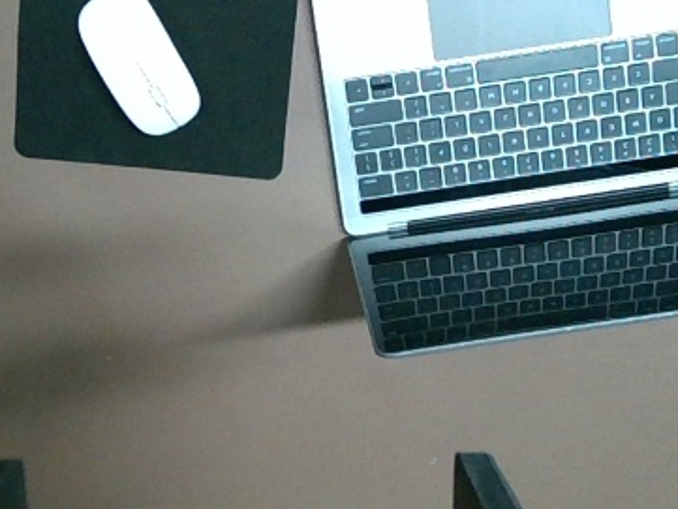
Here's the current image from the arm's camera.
Operator: Where along the depth axis is point (528,355), counting from the camera?
A. 23.9 in
B. 15.5 in
C. 36.8 in
D. 10.0 in
Robot: A
Operator: What is the distance between point (528,355) and point (235,504), measured point to point?
A. 49.7 in
B. 23.0 in
C. 10.7 in
Robot: C
Operator: How much distance separates the camera from point (562,431)?
A. 15.1 in
B. 24.6 in
Robot: B
Operator: camera-to-point (481,434) minus camera-to-point (498,2)?
A. 2.4 in
B. 5.0 in
C. 3.5 in
Robot: C
Operator: Point (235,504) — depth?
A. 35.7 in
B. 24.4 in
Robot: B
Operator: Report the depth value at point (36,457).
A. 23.5 in
B. 41.3 in
C. 72.5 in
Robot: A
Operator: the depth at point (585,310)?
A. 10.6 in
B. 22.8 in
C. 7.2 in
D. 15.5 in
Robot: D
Operator: Judging from the image, how far is point (36,457) from point (562,431)?
A. 17.1 in
B. 25.8 in
Robot: A
